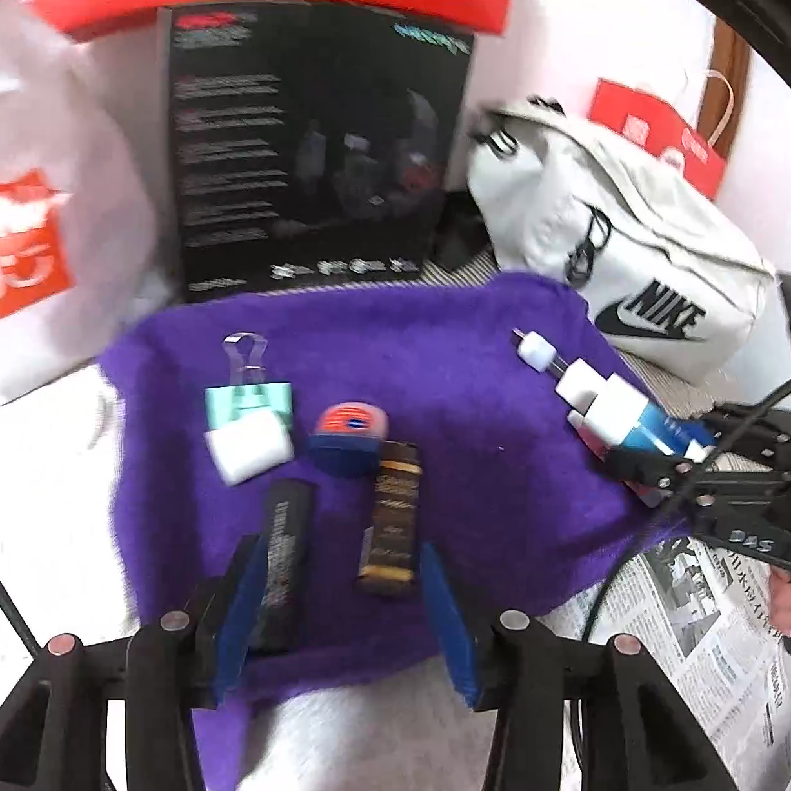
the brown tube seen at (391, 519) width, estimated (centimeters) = 2
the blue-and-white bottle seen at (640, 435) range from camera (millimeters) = 163
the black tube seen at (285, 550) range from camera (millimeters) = 163
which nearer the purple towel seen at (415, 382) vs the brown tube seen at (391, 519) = brown tube
